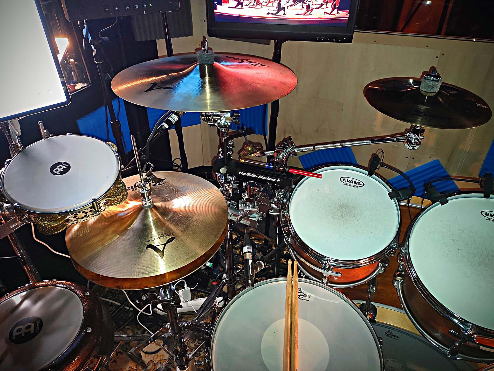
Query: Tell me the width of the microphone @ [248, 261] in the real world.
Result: Approximately 2.3 centimeters.
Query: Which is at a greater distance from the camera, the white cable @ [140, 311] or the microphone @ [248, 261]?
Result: The white cable.
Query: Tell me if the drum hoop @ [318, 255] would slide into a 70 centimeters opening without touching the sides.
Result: Yes.
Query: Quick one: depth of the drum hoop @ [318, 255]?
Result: Approximately 86.8 centimeters.
